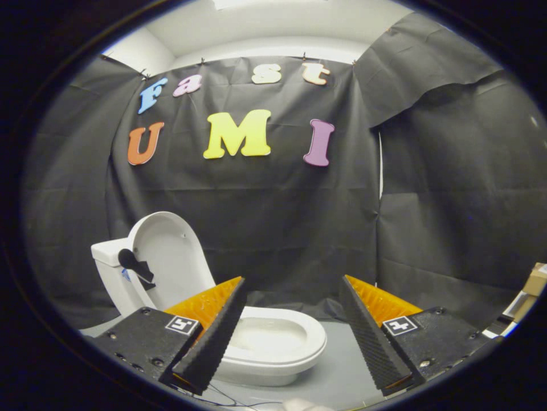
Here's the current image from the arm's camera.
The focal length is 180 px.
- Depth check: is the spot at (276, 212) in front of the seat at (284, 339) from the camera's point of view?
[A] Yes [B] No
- [B] No
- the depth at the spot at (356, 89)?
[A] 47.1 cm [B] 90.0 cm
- [B] 90.0 cm
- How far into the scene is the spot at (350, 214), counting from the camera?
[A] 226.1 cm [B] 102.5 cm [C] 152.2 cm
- [B] 102.5 cm
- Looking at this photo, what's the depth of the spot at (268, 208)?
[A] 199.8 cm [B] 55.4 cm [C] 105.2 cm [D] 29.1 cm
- [C] 105.2 cm
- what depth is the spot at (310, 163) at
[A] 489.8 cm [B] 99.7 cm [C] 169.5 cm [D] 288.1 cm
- [B] 99.7 cm
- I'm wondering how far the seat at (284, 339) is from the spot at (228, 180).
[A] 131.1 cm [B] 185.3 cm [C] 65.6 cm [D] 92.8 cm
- [D] 92.8 cm
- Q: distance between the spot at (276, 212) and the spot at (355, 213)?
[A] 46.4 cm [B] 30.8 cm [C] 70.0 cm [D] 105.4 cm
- [A] 46.4 cm
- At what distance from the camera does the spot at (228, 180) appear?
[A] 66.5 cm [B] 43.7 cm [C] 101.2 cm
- [C] 101.2 cm
